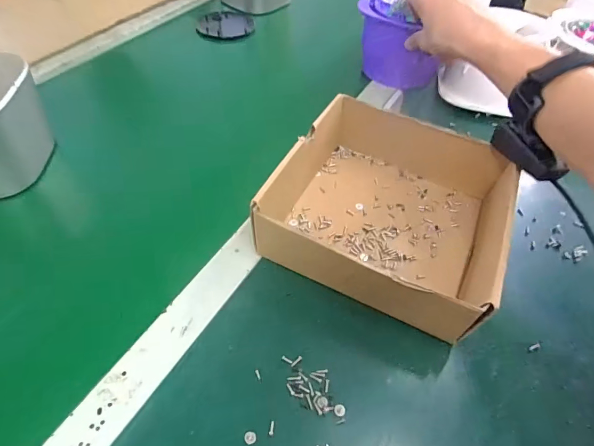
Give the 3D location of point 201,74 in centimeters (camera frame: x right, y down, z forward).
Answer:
(-18.9, -29.3, 75.8)

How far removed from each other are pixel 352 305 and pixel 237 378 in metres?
0.118

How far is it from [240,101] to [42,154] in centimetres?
43.3

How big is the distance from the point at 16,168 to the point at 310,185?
0.316 metres

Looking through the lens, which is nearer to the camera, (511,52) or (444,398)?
(444,398)

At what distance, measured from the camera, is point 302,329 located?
1.089ft

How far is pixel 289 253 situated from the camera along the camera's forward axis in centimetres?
36.4

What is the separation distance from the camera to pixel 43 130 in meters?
0.436

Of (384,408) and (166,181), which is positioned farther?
(166,181)

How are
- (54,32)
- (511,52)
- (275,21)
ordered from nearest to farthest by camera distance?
(511,52) → (54,32) → (275,21)

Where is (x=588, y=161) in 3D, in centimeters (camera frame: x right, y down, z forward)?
(21.1, -4.5, 27.9)

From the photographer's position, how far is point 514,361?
0.327 meters

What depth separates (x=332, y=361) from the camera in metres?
0.314

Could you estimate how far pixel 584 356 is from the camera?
328 mm

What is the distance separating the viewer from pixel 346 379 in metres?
0.306

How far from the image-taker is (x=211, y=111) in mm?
782

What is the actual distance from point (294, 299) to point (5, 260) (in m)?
0.532

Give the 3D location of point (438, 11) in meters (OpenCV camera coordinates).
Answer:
(0.154, -0.230, 0.418)

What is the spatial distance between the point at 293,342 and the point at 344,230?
0.131 metres

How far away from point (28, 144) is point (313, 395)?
390 mm

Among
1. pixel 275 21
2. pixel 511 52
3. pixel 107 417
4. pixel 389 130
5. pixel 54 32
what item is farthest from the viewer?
pixel 275 21

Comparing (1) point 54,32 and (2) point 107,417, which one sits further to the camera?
(1) point 54,32

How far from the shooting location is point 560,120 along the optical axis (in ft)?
0.965
